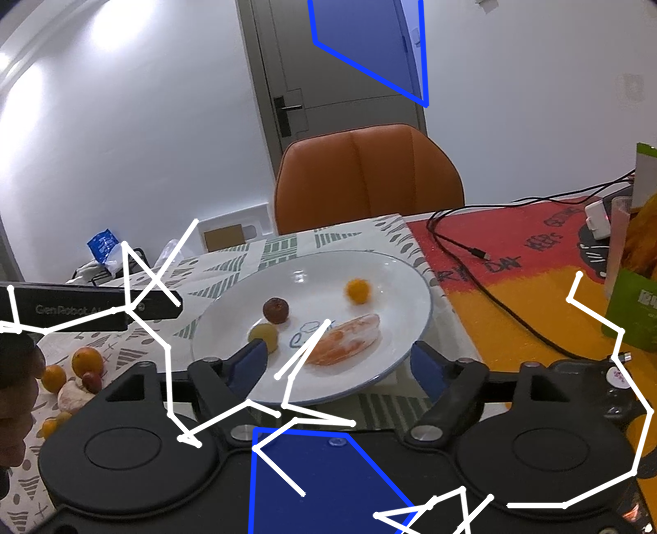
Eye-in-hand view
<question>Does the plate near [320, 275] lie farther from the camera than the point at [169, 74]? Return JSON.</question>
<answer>{"estimate": false}</answer>
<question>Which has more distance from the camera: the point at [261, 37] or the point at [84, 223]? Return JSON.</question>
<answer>{"estimate": "point at [84, 223]"}</answer>
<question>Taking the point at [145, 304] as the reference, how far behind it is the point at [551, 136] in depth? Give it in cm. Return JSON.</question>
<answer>{"estimate_cm": 46.1}</answer>
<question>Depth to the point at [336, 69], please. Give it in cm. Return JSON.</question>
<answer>{"estimate_cm": 137.6}</answer>
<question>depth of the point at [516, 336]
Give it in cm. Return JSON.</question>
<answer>{"estimate_cm": 22.2}</answer>
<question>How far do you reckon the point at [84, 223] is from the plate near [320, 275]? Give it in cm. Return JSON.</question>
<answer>{"estimate_cm": 220.1}</answer>
